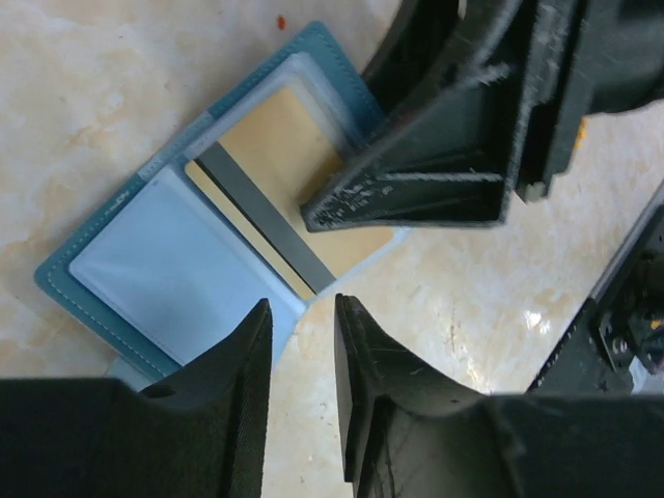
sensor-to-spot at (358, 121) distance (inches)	8
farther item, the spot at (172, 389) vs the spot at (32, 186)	spot at (32, 186)
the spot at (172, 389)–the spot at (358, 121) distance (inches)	6
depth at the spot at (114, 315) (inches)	7
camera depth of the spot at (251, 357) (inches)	4
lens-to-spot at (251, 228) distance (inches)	8
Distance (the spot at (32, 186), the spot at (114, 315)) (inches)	2
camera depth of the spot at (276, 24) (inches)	9
